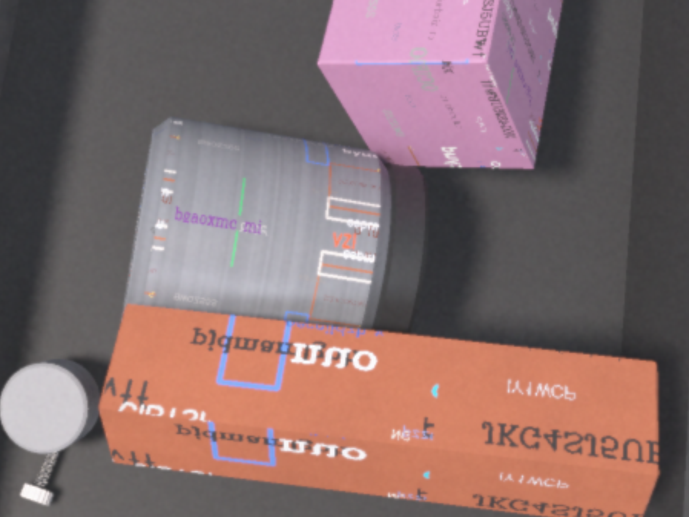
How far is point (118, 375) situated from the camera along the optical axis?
1.583 feet

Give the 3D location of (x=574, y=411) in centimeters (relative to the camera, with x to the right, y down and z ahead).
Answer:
(7.7, 5.1, 47.5)

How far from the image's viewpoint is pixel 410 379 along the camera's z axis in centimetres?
48.2

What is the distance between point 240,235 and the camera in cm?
49.9

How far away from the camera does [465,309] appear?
0.603 m

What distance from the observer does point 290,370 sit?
484 mm

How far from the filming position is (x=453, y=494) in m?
0.491

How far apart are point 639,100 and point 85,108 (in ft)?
0.815

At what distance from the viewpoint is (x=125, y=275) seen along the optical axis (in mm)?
578

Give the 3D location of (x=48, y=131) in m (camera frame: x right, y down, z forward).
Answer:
(-0.125, -0.054, 0.584)

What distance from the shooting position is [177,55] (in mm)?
602
